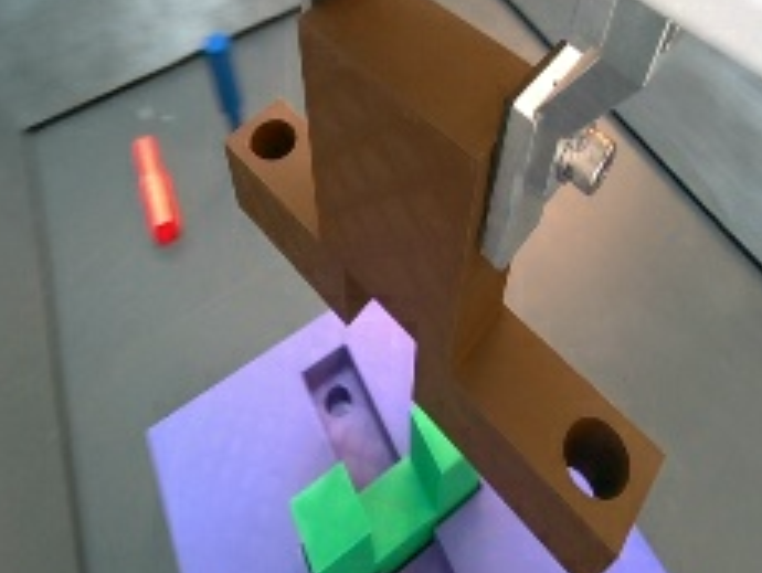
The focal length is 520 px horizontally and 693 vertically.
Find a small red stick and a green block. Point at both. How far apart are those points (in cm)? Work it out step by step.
Small red stick: at (160, 203), depth ≈ 46.9 cm
Green block: at (329, 518), depth ≈ 24.7 cm
Gap in the image plane ≈ 21.6 cm
Depth gap = 46.9 - 24.7 = 22.2 cm
Distance = √(gap in the image plane² + depth gap²) = √(21.6² + 22.2²) = 31.0 cm
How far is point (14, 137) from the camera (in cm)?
52.8
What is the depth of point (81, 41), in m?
0.558
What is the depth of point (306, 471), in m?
0.312
